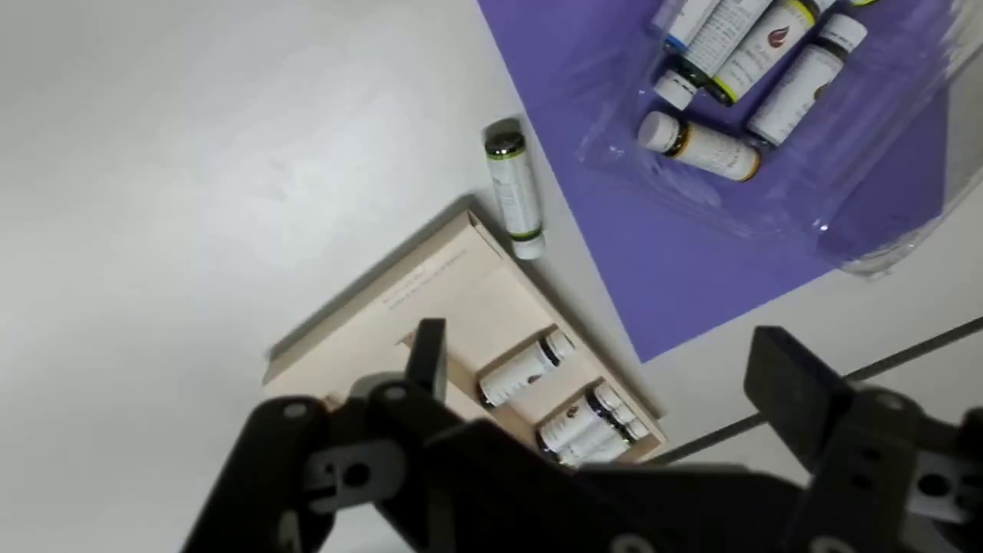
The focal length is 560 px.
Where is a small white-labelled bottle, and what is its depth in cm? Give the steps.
Position in the image: (514, 192)
Endpoints: (498, 120), (531, 259)
Apparent size = √((531 - 498)² + (259 - 120)²) = 143 px
Real size ≈ 8.8 cm
Depth = focal length × real size / apparent size = 560 × 8.8 / 143 = 34.5 cm
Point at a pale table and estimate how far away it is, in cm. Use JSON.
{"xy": [153, 192], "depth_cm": 31.6}
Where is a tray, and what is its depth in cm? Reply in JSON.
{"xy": [438, 295], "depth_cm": 35.7}
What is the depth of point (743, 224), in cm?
40.1
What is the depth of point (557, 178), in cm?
35.9
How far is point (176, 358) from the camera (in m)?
0.378
